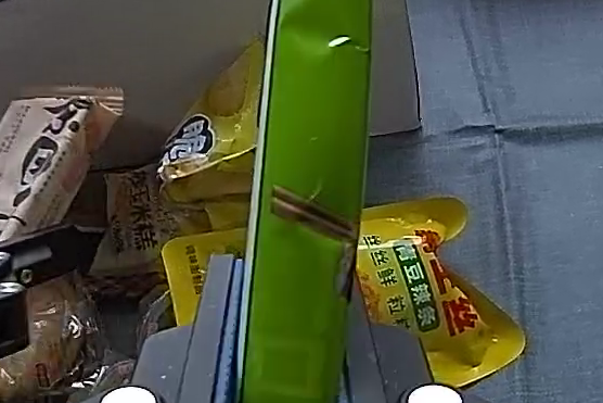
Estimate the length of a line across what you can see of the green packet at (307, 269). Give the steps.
Actual size: about 1.4 cm
Opposite edges: (244, 263), (353, 274)
Apparent size = sqrt((353 - 244)^2 + (274 - 263)^2) = 110 px
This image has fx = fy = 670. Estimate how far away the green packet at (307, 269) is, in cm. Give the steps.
Distance from the camera = focal length * actual size / apparent size = 670 * 1.4 / 110 = 8.5 cm
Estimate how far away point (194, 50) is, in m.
0.302
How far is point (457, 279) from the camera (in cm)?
24.9
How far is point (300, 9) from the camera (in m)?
0.092
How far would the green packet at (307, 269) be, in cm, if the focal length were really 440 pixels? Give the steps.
Distance from the camera = focal length * actual size / apparent size = 440 * 1.4 / 110 = 5.6 cm
